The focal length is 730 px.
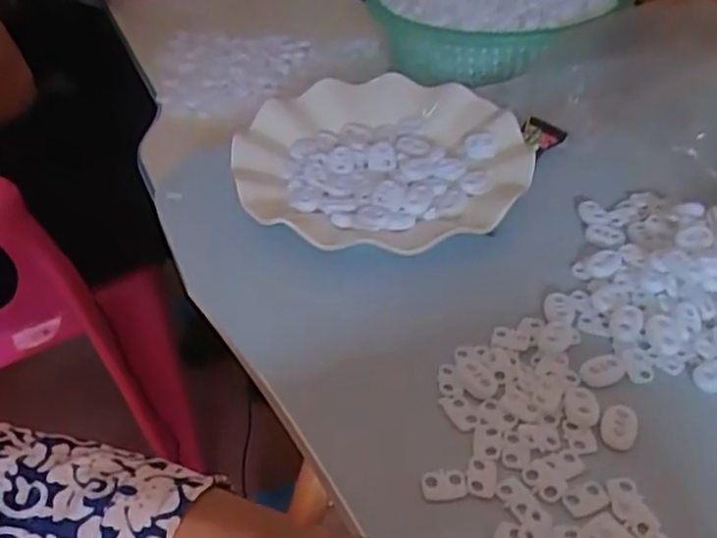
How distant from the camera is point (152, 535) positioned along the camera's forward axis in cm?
24.3

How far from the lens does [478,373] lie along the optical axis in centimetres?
34.5

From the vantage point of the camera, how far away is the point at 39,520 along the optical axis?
0.838ft

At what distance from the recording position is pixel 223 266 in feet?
1.437

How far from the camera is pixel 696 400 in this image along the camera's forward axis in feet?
1.098

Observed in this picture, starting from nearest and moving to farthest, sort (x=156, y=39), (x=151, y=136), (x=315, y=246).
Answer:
(x=315, y=246), (x=151, y=136), (x=156, y=39)

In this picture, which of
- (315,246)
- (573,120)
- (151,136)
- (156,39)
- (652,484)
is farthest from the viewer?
(156,39)

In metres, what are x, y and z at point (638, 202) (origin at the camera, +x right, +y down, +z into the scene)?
(0.170, -0.040, 0.442)

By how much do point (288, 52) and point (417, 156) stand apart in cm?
36.3

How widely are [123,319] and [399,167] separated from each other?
1.875 ft

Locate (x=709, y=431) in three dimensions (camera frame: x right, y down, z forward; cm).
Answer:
(15.5, 7.2, 32.1)

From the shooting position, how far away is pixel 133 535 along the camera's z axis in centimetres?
24.5

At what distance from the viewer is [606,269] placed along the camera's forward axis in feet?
1.294

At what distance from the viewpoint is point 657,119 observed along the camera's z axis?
49.3 cm

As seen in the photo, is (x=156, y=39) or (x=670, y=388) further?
(x=156, y=39)

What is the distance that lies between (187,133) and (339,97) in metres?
0.241

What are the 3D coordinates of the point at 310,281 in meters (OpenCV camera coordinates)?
(-0.028, 0.007, 0.421)

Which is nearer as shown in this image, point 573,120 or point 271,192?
point 271,192

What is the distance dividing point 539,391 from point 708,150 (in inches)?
9.24

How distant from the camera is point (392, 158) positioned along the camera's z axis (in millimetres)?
452

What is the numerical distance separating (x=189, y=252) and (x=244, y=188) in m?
0.058

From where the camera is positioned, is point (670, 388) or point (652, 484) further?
point (670, 388)

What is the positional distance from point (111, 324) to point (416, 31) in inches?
19.69
